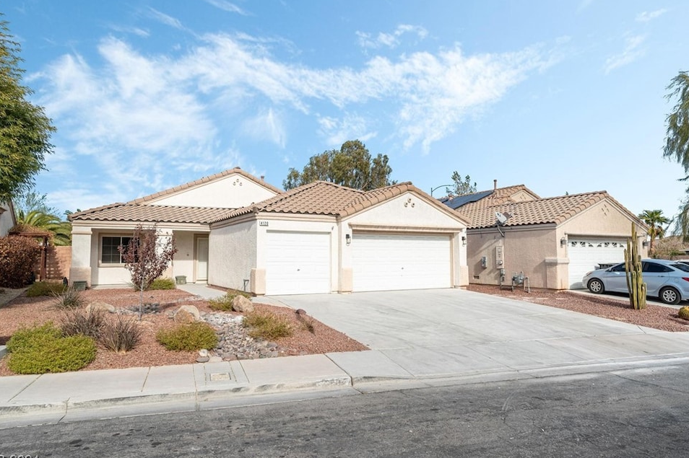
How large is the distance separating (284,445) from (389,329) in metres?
6.55

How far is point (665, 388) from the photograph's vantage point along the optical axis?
7155mm

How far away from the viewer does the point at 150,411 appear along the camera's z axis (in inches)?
231

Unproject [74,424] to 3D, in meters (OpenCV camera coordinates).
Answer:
(-3.23, 2.34, 5.40)

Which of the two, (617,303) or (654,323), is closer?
(654,323)

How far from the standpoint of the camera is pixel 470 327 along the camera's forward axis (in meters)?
11.7

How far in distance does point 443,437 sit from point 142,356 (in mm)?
5626

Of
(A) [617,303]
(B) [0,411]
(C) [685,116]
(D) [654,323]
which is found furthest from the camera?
(C) [685,116]

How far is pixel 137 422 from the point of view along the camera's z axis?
5.45 metres

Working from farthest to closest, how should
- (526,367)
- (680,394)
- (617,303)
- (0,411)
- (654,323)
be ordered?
(617,303) > (654,323) > (526,367) > (680,394) > (0,411)

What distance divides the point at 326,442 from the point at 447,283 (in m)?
15.3

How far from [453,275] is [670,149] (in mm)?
14313

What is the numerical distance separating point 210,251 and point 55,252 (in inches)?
353

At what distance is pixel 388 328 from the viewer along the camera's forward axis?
11229mm

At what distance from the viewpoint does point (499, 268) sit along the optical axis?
2180 centimetres

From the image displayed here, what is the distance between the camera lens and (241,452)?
4564 millimetres

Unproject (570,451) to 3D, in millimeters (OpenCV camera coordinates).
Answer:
(2331, 2290, 4643)

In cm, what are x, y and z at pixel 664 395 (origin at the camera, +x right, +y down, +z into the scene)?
(479, 249, 674)

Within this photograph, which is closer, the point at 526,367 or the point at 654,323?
the point at 526,367

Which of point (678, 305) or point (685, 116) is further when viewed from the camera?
point (685, 116)

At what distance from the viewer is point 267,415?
5.71 metres

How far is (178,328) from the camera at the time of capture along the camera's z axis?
29.1 ft

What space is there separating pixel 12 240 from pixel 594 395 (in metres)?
22.5
